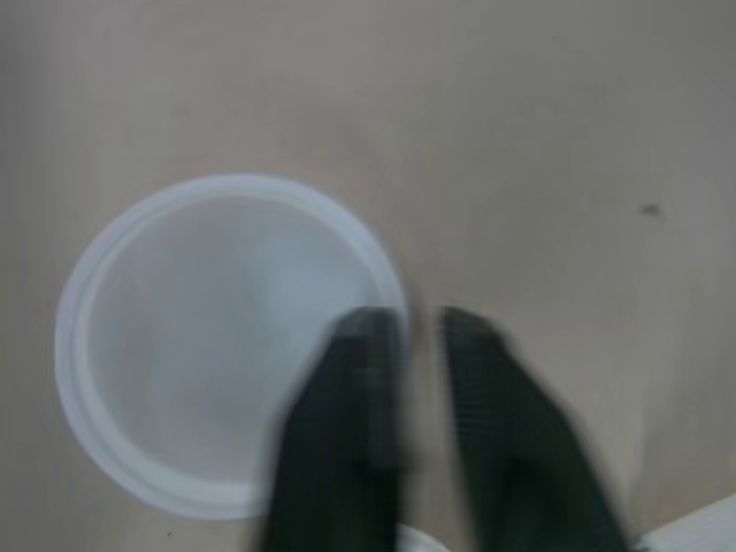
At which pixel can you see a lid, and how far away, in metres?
(174, 346), 0.096 metres

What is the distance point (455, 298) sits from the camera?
0.104 meters

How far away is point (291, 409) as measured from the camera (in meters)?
0.070

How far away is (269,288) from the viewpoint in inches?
4.06

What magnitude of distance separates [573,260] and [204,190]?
0.287 ft

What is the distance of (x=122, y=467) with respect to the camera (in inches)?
3.57

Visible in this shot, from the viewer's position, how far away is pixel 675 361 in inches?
4.28

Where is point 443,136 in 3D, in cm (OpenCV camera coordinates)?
(1.8, -3.4, 10.9)

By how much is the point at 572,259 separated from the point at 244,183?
7.9 cm

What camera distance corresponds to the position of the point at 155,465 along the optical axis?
9.1 centimetres

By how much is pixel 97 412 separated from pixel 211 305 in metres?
0.032

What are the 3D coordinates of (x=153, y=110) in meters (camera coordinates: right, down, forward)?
(-0.053, -0.041, 0.109)

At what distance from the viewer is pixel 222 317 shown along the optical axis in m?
0.102

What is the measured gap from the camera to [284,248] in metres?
0.102

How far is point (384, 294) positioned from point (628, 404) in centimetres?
6.6
